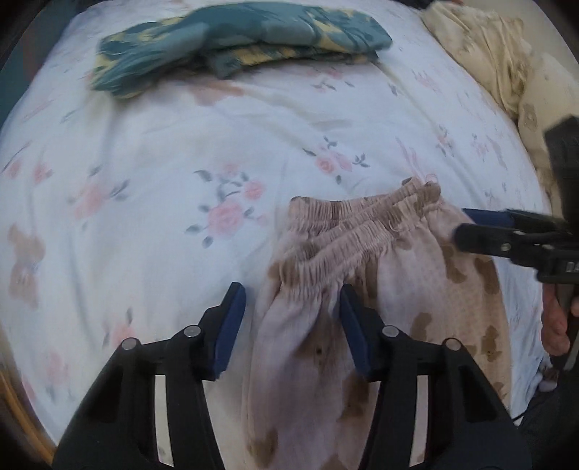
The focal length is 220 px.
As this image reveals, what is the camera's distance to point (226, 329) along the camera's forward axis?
8.1cm

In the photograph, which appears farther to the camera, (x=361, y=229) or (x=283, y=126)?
(x=283, y=126)

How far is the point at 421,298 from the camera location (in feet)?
0.364

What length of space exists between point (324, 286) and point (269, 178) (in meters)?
0.071

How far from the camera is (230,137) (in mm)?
132

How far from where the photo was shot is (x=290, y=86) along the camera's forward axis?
153 millimetres

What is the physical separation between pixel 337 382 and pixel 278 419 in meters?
0.038

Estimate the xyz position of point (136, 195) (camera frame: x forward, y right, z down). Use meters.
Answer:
(0.111, -0.093, -0.022)

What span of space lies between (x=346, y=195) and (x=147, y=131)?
0.469 feet

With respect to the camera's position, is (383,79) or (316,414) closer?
(316,414)

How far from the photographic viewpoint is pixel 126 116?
113 mm

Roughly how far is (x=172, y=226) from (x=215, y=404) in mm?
108

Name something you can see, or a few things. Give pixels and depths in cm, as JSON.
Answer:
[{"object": "floral bedsheet", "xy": [181, 163], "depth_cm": 12.1}]

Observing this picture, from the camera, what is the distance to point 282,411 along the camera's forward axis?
0.286ft

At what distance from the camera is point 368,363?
6.2cm

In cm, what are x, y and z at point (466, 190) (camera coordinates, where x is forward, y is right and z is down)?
(17.5, 18.5, -4.3)

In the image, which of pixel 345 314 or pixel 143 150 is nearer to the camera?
pixel 345 314

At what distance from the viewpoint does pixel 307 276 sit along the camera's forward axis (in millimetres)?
107
